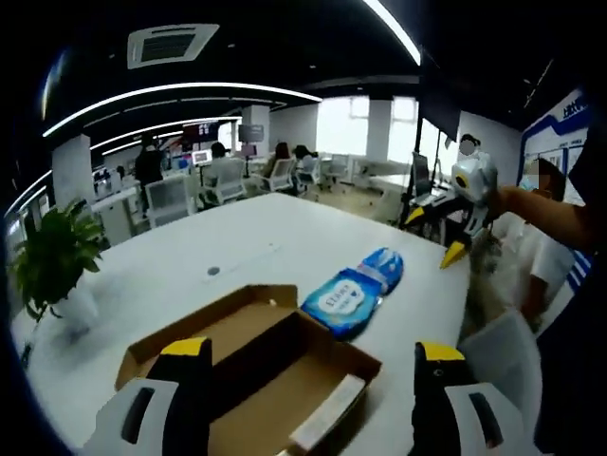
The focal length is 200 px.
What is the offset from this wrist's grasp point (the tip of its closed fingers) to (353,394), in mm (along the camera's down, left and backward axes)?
(131, -52, -77)

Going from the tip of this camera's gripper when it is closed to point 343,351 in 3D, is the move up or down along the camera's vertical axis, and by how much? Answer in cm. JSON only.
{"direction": "down", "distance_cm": 9.2}

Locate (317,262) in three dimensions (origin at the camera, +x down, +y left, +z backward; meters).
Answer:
(0.037, -0.009, -0.580)

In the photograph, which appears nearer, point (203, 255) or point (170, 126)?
point (203, 255)

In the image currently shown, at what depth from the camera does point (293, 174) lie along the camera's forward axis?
3238mm

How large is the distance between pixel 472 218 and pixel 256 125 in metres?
3.689

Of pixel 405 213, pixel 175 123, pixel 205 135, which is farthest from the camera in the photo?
pixel 175 123

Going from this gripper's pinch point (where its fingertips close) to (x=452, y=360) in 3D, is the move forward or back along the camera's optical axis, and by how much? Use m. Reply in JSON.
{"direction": "back", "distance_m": 0.050}

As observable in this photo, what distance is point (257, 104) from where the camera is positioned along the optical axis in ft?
14.332

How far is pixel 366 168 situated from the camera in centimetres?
438.1

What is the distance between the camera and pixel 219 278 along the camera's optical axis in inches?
19.49

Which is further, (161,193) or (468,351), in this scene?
(161,193)

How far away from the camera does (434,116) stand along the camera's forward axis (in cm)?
63.2

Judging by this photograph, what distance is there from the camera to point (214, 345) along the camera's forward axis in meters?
0.255

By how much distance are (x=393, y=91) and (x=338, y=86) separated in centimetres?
137.3

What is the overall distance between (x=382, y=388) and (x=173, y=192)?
2.120 meters

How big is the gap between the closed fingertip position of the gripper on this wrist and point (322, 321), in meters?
0.234

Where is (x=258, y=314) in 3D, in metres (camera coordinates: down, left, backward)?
(0.114, 0.097, -0.331)

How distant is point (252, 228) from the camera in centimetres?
77.6

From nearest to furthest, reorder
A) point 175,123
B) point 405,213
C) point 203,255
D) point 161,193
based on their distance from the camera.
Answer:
1. point 203,255
2. point 405,213
3. point 161,193
4. point 175,123

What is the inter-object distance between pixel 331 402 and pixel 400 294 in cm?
34.2

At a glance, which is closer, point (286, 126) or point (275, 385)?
point (275, 385)

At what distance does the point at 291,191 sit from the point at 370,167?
2.125 m

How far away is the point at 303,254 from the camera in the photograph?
61.9 cm

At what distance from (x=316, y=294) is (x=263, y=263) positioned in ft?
0.737

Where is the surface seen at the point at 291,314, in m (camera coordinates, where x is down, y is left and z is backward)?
(0.099, 0.034, -0.295)

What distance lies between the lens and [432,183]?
151.5 cm
